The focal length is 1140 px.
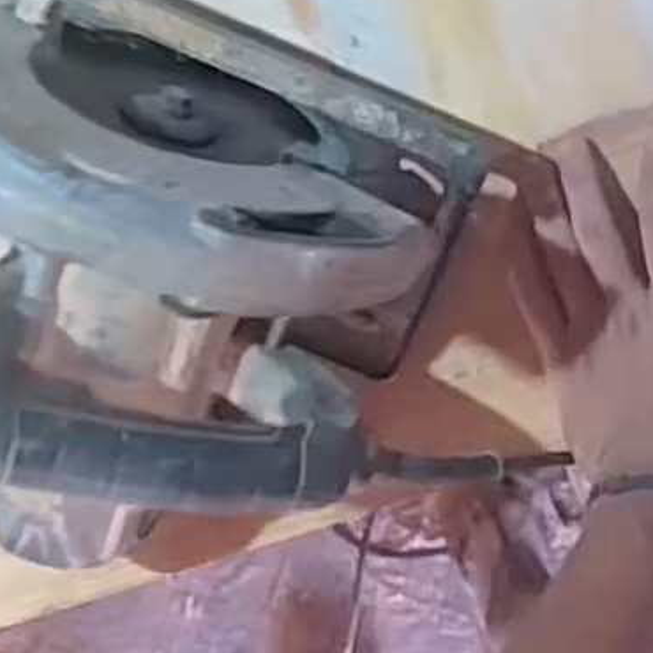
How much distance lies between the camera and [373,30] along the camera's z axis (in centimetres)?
56.5

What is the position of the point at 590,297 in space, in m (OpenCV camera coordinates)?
(0.128, -0.014, 0.549)

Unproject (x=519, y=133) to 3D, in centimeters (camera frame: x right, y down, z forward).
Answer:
(9.6, -9.6, 55.6)

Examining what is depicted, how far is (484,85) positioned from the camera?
55.9 centimetres

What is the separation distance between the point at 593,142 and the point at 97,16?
24.8cm

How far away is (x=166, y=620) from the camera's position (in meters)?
1.455

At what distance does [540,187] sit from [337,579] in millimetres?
928

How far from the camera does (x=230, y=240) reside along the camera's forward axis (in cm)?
39.8

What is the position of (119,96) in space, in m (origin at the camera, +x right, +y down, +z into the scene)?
(-0.092, -0.103, 0.501)

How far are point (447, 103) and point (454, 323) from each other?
11.2cm

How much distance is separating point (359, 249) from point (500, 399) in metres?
0.177

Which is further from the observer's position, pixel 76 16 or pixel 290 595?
pixel 290 595

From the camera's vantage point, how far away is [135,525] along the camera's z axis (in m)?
0.549

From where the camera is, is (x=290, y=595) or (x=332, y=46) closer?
(x=332, y=46)

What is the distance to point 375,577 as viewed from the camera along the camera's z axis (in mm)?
1395

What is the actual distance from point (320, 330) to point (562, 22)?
196 millimetres

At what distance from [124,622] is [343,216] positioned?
1129 mm

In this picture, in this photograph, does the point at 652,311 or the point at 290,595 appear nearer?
the point at 652,311

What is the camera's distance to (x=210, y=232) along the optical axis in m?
0.396

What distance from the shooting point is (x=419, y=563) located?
1.395 metres

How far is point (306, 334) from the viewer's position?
55.7cm
